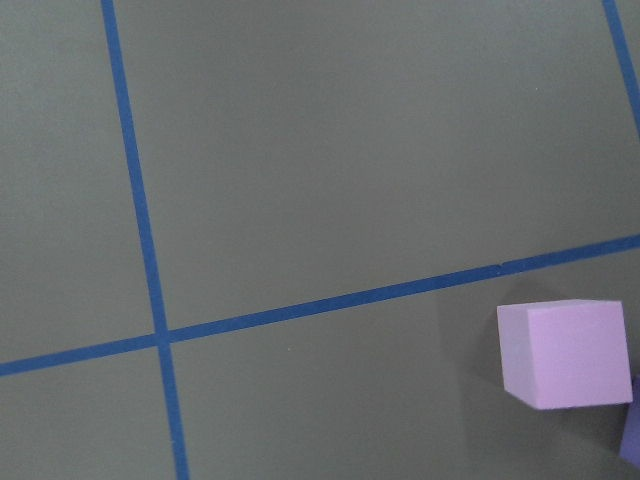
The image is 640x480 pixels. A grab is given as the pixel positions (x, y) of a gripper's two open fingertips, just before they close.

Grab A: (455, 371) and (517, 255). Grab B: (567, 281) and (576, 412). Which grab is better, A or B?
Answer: B

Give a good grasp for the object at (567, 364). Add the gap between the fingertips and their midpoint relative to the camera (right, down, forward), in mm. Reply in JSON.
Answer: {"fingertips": [[540, 284], [578, 411]], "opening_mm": 87, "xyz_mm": [161, 71, 311]}

